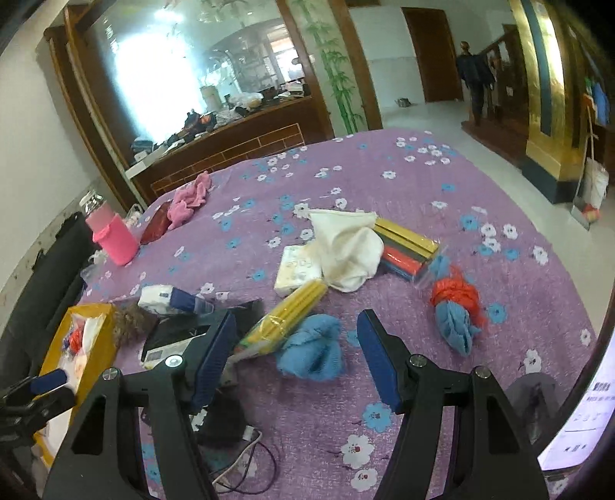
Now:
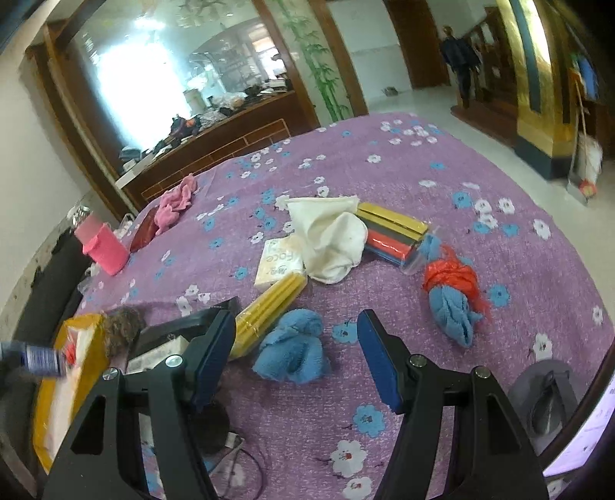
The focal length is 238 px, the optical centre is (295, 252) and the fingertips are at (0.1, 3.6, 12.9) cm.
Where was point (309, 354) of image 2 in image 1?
[329, 355]
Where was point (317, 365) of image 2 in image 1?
[336, 366]
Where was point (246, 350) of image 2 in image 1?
[271, 349]
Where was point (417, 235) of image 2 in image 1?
[428, 253]
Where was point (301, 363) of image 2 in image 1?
[321, 363]
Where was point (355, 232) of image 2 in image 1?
[373, 246]
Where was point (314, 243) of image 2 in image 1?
[336, 254]
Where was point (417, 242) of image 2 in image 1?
[427, 260]
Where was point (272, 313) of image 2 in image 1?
[296, 316]
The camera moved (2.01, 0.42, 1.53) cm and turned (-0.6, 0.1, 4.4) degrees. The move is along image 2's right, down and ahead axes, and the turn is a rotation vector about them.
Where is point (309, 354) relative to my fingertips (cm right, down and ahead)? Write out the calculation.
Match in image 1: (329, 355)
Lens distortion: too large to triangulate
Estimated depth ≈ 13.9 cm
Right of the camera ≈ 0.9 cm
Down from the camera ≈ 6.4 cm
Offset = (right, down, depth) - fingertips = (0.9, 6.4, 13.9) - (0.1, 3.6, 12.9) = (0.8, 2.8, 1.0) cm
Between the fingers? no
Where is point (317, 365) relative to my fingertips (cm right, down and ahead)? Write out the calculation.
Match in image 1: (336, 366)
Lens distortion: too large to triangulate
Estimated depth ≈ 13.5 cm
Right of the camera ≈ 1.4 cm
Down from the camera ≈ 7.0 cm
Offset = (right, down, depth) - fingertips = (1.4, 7.0, 13.5) - (0.1, 3.6, 12.9) = (1.3, 3.4, 0.6) cm
Between the fingers? no
